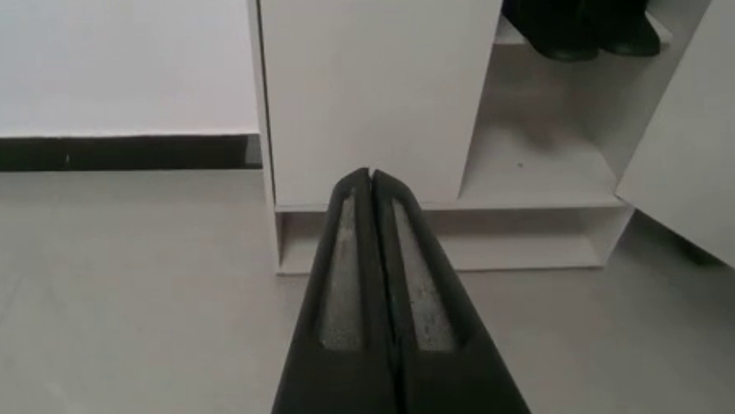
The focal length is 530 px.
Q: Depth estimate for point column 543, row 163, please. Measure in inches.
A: From where the picture was taken, point column 543, row 163 is about 28.6in away.
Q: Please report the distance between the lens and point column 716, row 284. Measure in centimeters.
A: The distance from the camera to point column 716, row 284 is 76.7cm.
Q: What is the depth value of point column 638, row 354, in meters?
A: The estimated depth of point column 638, row 354 from the camera is 0.678m.
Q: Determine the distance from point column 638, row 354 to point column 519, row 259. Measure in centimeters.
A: From point column 638, row 354 to point column 519, row 259 it is 18.1cm.
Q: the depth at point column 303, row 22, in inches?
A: Point column 303, row 22 has a depth from the camera of 18.5in.
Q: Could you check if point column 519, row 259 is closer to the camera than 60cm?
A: No
